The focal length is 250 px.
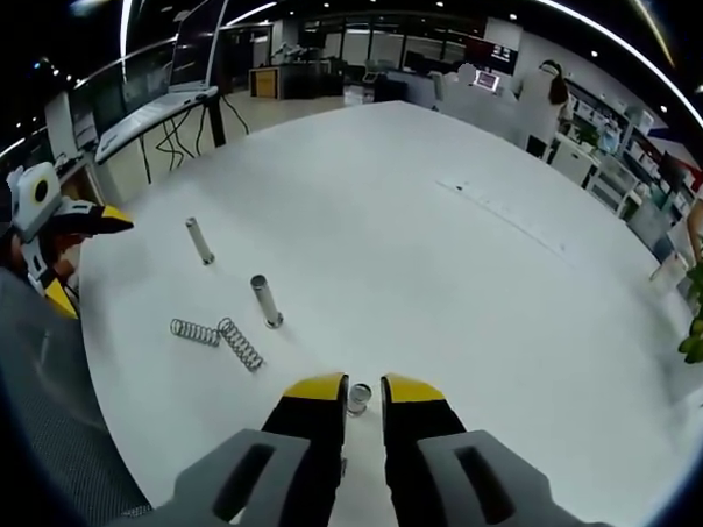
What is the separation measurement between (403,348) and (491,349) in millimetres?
89

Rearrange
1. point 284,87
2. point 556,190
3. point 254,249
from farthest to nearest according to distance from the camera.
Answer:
point 284,87 → point 556,190 → point 254,249

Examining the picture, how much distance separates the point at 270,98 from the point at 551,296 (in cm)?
548.7

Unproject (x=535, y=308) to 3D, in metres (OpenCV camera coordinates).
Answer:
(0.218, 0.052, 0.229)

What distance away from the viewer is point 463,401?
0.542 feet

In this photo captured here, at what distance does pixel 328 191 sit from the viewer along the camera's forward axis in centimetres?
34.9

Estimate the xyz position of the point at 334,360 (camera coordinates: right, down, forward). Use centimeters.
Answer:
(-1.4, 7.8, 18.9)

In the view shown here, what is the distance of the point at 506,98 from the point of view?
81.32 inches

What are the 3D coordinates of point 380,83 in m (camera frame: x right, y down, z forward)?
(0.501, -3.363, 3.683)

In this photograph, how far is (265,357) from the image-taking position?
0.185 metres

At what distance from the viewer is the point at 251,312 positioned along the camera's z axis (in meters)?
0.213

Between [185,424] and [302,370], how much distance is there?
116 mm

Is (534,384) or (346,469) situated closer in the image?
(346,469)

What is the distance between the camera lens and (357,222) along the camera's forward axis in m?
0.304

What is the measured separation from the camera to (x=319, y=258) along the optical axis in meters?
0.261

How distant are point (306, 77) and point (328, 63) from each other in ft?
1.842

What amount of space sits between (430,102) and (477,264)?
172.41 inches

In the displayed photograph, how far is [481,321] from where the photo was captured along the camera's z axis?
0.217 meters

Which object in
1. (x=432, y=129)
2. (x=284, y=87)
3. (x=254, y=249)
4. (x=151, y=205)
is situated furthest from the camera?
(x=284, y=87)

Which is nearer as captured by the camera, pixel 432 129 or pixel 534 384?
pixel 534 384

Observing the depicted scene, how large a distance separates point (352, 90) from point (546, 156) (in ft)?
12.818

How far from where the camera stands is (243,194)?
0.337m

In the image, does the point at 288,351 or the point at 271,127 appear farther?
the point at 271,127
